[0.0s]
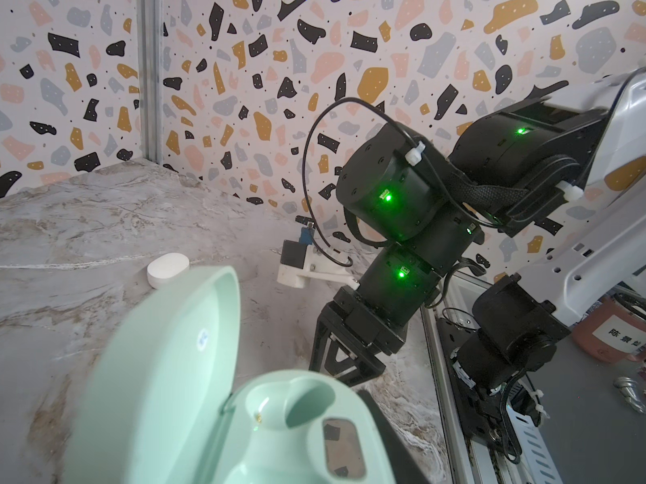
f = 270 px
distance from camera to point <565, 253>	34.3 cm
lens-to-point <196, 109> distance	64.5 cm
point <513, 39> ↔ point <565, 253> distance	39.6 cm
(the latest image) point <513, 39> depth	53.1 cm
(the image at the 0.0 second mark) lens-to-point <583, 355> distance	58.2 cm
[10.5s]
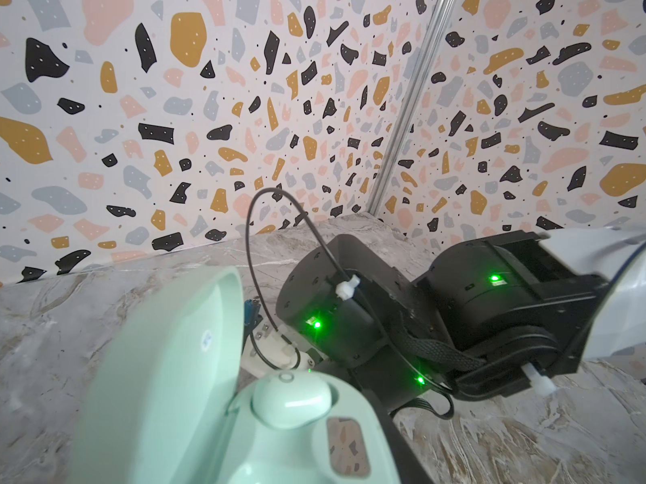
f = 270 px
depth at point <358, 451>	6.0 cm
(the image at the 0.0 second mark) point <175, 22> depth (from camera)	57.2 cm
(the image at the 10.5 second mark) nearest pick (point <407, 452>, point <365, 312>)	point <407, 452>
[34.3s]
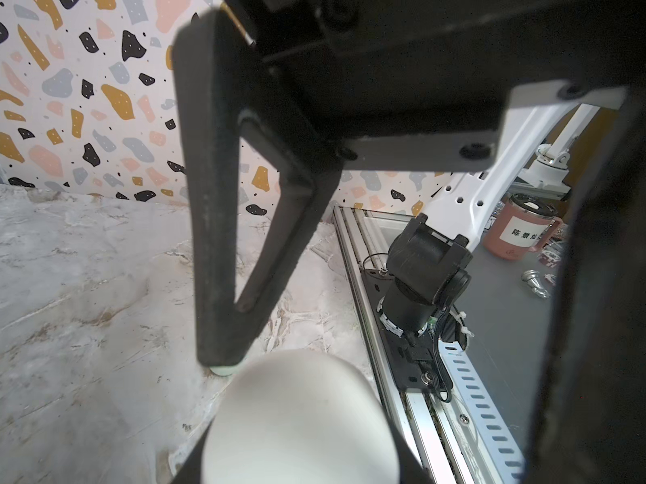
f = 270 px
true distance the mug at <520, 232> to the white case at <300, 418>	65.5 cm
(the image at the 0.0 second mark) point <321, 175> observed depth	66.8 cm
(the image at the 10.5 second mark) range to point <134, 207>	44.5 cm
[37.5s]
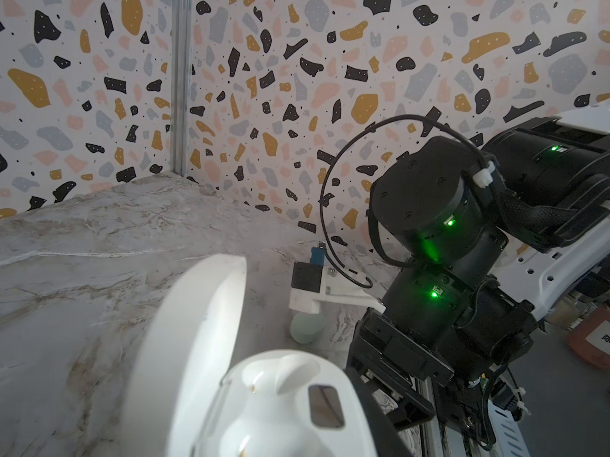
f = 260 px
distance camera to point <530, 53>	53.1 cm
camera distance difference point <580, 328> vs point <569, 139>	34.8 cm
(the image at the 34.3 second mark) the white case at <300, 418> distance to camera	6.0 cm
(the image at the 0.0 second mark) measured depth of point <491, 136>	23.2 cm
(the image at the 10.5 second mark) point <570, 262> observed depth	17.0 cm
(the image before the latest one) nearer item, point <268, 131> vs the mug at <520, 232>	point <268, 131>
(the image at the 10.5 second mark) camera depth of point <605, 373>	55.8 cm
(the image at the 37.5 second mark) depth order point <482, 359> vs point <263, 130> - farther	point <263, 130>
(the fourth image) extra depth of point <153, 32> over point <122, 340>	29.1 cm
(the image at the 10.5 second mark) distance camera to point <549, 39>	64.2 cm
